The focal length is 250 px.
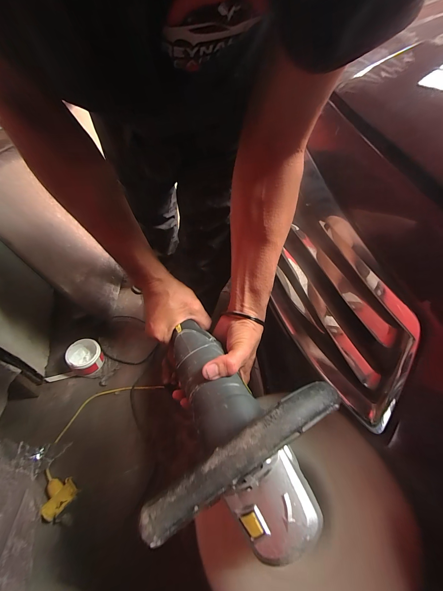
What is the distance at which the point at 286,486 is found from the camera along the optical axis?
8.90 inches

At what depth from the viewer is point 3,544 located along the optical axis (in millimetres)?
462

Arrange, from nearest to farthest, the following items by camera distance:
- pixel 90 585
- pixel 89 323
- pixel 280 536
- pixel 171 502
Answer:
pixel 171 502 < pixel 280 536 < pixel 90 585 < pixel 89 323

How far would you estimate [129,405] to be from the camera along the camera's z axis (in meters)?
0.813

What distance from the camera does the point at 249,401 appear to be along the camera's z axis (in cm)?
27.7

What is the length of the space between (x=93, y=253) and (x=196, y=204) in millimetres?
685

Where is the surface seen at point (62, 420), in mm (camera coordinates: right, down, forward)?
(-483, 378, 769)

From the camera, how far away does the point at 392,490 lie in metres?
0.240

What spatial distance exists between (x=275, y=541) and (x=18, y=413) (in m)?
0.881

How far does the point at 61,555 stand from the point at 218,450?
690mm

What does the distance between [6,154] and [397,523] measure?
1181 millimetres

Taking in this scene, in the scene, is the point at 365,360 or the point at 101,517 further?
the point at 101,517

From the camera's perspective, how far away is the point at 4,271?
739 mm

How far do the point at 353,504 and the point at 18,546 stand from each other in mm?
585

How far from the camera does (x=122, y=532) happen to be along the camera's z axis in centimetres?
64.1

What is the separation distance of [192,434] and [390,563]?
0.595 m

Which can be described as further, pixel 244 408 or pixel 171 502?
pixel 244 408

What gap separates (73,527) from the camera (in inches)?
23.62

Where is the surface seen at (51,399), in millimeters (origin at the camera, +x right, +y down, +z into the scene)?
(-526, 323, 786)

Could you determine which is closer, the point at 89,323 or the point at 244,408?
the point at 244,408

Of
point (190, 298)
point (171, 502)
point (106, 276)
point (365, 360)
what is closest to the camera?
point (171, 502)

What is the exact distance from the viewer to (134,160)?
1.523 ft

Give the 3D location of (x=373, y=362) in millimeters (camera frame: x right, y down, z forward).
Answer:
(175, 77, 291)
